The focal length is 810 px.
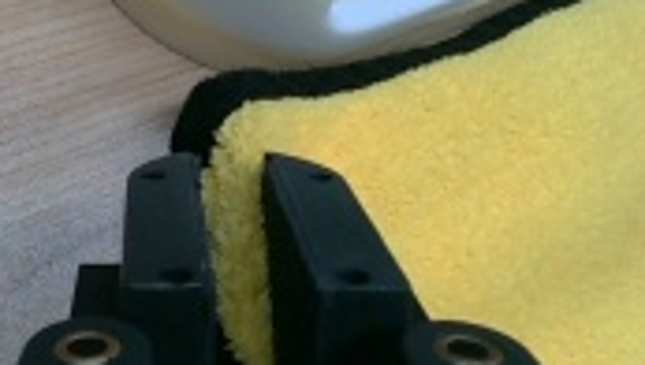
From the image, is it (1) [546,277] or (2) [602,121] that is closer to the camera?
(1) [546,277]

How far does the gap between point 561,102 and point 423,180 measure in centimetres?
5.3

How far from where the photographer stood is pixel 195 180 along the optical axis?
9.3 cm

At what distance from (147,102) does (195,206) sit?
0.050 meters

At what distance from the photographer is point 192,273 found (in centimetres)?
7.6

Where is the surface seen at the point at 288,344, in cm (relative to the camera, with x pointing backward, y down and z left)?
(-8.4, 1.7, 0.4)

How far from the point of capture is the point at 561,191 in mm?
152

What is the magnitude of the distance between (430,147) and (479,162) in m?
0.011

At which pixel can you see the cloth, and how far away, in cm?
[572,217], 14.8 cm

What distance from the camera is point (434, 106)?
0.475 ft

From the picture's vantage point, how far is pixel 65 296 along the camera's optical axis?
0.354 ft

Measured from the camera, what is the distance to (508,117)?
0.156 meters

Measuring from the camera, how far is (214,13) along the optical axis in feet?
0.440

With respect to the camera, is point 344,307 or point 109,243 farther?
point 109,243

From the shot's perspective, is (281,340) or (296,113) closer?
(281,340)

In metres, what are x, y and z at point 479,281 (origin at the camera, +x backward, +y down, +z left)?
(-0.122, 0.014, -0.021)

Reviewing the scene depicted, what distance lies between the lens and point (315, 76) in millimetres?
139

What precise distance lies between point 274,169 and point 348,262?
20 millimetres
